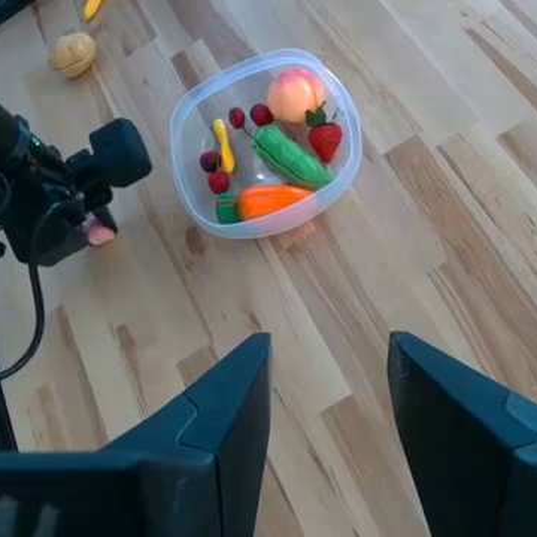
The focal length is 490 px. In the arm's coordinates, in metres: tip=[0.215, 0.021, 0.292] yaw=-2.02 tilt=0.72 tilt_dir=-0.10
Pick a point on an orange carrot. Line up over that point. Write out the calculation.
Orange carrot: pixel (273, 200)
Going straight down, the gripper lands at: (413, 405)
Gap right in the image ≈ -0.109 m
Gap up in the image ≈ 0.180 m
Image right, in the arm's axes = (cos(yaw), sin(yaw)) = (cos(-2.02), sin(-2.02)) = (-0.434, -0.901)
Image up, in the arm's axes = (-sin(yaw), cos(yaw)) = (0.901, -0.434)
Move = gap right × image right + gap up × image up = -0.109 × (-0.434, -0.901) + 0.180 × (0.901, -0.434) = (0.209, 0.020) m
Goal = tip + move = (0.215, 0.021) + (0.209, 0.020) = (0.424, 0.041) m
Distance to move = √(0.209² + 0.020²) = 0.210 m
Already lined up (within 0.02 m)? 0.210 ≥ 0.02, so no
